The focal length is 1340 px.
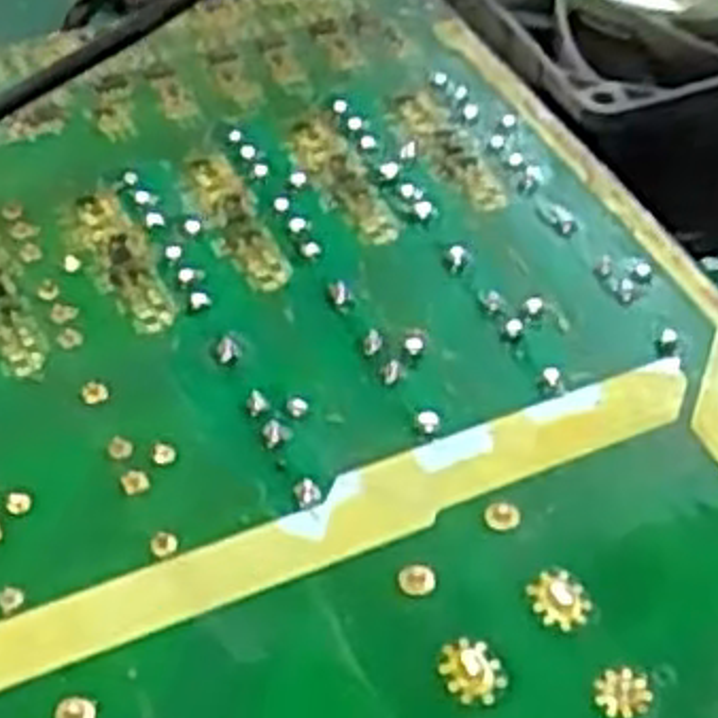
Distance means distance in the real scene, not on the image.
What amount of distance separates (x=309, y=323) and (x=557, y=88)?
7.1 cm

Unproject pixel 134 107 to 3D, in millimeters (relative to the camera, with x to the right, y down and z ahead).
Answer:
(-37, -42, 229)

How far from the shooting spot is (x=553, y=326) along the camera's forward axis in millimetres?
189

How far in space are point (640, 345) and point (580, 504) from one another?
0.030 m

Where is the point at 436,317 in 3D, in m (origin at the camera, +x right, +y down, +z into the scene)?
(0.011, -0.006, 0.190)

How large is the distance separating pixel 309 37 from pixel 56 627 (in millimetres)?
128

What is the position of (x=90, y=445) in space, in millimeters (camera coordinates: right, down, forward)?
(-35, 11, 174)

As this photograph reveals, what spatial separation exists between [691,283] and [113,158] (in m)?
0.093

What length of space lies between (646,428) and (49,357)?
0.082 m

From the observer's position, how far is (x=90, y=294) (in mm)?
195

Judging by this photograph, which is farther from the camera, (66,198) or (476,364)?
(66,198)

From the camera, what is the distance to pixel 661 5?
0.812 feet

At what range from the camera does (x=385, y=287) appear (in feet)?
0.643

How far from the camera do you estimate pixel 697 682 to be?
146 millimetres

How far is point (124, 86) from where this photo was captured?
9.06 inches

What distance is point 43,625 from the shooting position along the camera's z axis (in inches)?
6.07

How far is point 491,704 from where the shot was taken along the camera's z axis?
146 mm

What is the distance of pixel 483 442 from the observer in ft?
0.567

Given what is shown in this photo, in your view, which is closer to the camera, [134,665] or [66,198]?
[134,665]

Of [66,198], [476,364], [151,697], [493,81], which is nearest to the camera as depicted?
[151,697]

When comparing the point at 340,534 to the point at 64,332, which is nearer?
the point at 340,534

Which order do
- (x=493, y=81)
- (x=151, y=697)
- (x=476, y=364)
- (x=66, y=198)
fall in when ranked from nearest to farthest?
(x=151, y=697) → (x=476, y=364) → (x=66, y=198) → (x=493, y=81)
